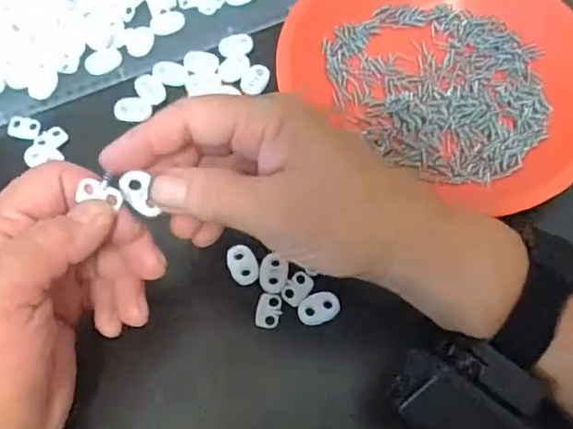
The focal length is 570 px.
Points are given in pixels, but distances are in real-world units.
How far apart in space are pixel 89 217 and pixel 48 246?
0.062 feet

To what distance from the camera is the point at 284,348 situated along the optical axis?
13.82 inches

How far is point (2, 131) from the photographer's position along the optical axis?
1.125 feet

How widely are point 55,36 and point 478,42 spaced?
27.4 cm

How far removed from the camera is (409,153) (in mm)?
338

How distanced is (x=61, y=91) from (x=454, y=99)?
0.797 ft

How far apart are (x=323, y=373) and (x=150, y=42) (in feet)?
0.774

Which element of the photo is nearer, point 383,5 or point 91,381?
point 91,381

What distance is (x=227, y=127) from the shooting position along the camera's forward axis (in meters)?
0.232

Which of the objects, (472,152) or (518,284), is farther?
(472,152)

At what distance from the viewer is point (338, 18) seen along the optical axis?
371 millimetres

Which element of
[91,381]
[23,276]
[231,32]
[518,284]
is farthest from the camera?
[231,32]

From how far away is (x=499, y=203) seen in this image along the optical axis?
310 mm

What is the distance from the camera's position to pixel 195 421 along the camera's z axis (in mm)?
328

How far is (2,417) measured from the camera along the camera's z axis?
19.8 cm

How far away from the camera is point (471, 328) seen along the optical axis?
232mm

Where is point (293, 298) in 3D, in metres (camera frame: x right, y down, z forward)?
(0.004, 0.045, 0.306)

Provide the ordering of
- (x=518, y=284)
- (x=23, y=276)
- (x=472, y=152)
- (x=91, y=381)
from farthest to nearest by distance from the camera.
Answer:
1. (x=472, y=152)
2. (x=91, y=381)
3. (x=518, y=284)
4. (x=23, y=276)

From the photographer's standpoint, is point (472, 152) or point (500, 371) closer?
point (500, 371)

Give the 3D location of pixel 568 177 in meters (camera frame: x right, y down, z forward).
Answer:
(0.156, -0.021, 0.313)

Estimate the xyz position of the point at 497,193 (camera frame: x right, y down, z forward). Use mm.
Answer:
(119, -12, 319)

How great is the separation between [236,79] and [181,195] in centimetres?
14.6

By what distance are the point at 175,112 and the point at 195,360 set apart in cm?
16.7
